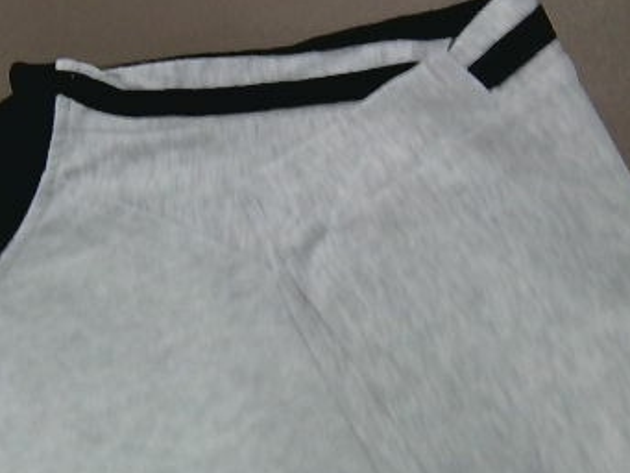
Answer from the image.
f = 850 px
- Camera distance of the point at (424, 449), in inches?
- 11.3 inches
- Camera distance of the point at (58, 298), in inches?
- 13.2 inches
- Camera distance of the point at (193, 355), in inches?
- 12.5 inches
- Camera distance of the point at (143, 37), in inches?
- 13.8 inches
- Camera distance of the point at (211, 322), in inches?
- 12.5 inches
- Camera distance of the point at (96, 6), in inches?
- 14.1 inches
